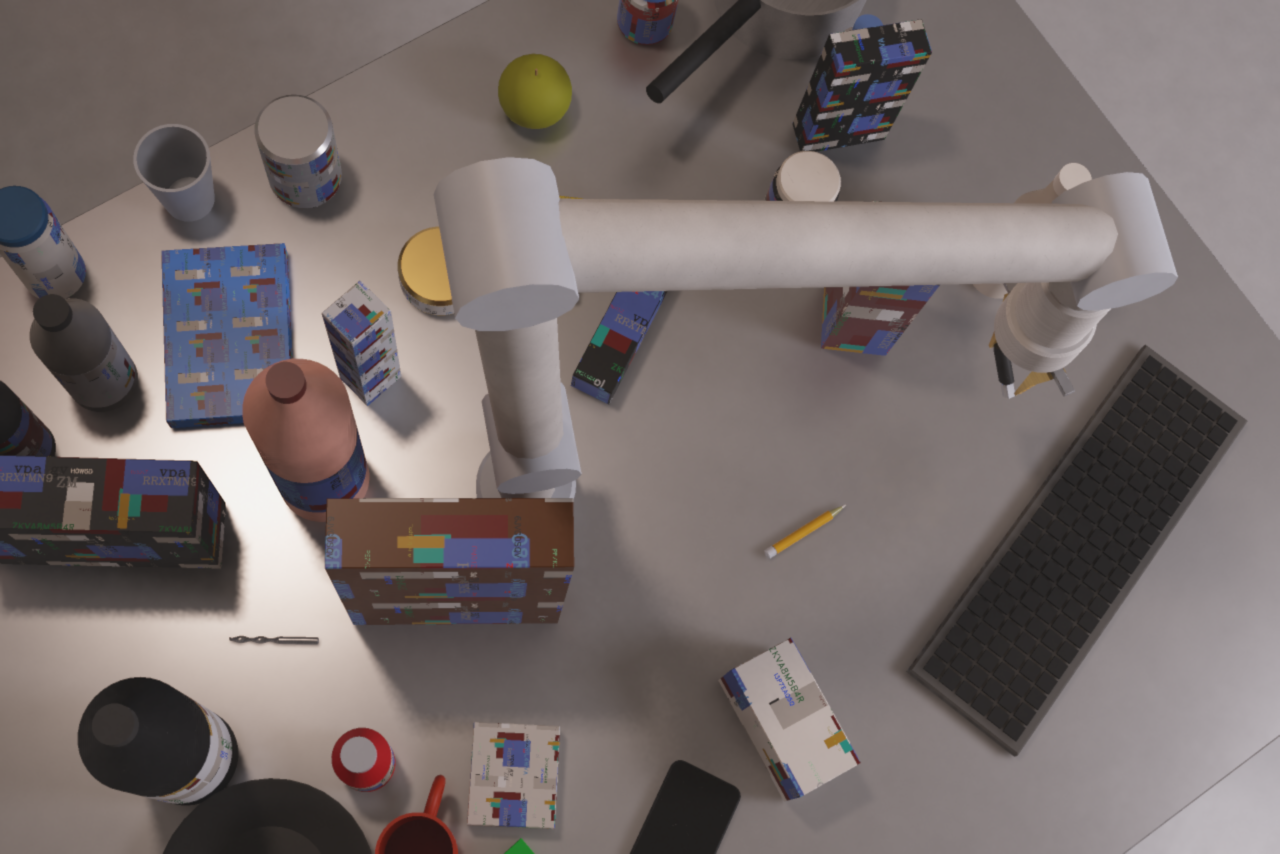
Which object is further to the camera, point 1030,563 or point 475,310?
point 1030,563

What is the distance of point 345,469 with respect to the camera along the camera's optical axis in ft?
4.520

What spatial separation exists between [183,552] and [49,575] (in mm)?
155

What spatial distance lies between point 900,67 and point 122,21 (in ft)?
5.009

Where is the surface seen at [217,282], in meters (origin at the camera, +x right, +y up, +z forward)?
(-0.415, 0.142, 1.537)

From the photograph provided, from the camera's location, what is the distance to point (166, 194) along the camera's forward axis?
1.492 metres

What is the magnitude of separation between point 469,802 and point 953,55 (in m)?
0.946

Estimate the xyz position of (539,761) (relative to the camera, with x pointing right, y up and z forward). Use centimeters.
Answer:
(-9.2, -30.7, 143.5)

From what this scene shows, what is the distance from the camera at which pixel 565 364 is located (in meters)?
1.574

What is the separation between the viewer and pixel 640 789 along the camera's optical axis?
57.69 inches

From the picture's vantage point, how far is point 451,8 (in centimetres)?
260.2

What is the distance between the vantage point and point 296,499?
1.427m

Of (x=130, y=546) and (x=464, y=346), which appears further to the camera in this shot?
(x=464, y=346)

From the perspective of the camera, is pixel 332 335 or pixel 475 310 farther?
pixel 332 335

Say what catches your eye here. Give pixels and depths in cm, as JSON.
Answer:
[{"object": "box", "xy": [788, 720], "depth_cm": 141.8}]

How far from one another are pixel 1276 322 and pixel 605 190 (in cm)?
145.2

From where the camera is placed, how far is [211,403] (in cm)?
150.2

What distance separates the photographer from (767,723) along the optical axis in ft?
4.644
